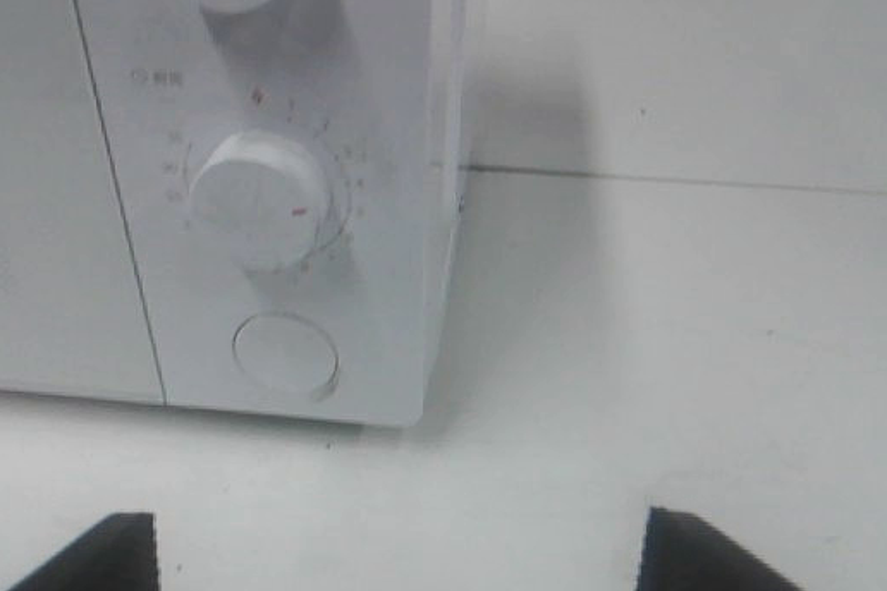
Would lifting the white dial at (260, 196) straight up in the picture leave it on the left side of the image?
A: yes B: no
A
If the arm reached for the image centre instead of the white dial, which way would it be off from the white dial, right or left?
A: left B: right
B
